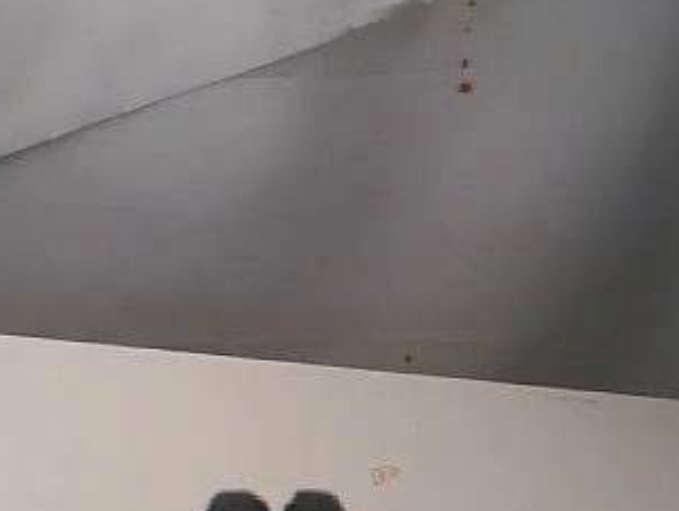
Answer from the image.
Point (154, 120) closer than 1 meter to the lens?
yes
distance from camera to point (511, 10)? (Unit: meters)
0.788
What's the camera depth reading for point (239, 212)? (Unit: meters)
0.835
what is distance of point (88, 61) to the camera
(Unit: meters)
0.785
